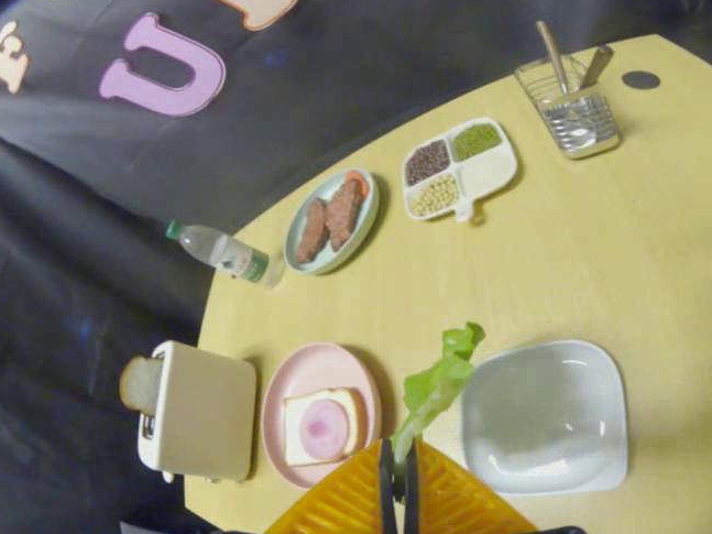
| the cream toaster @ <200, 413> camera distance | 45.2cm |
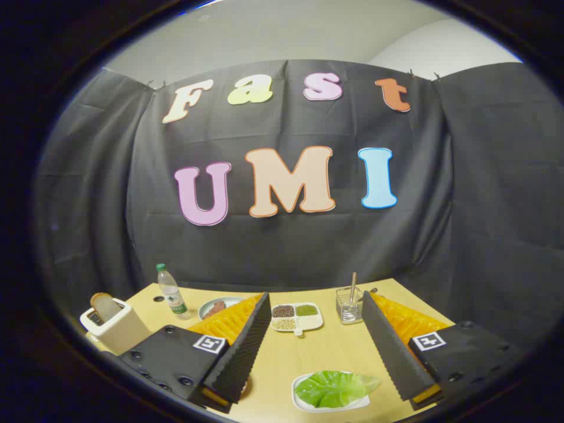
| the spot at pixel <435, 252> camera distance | 68.8cm |
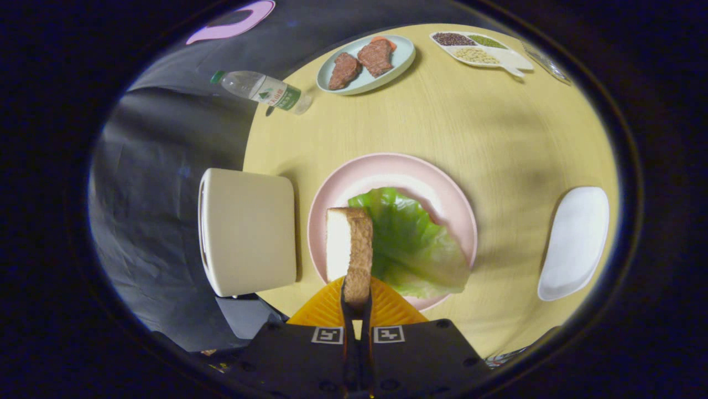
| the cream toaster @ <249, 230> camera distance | 23.5cm |
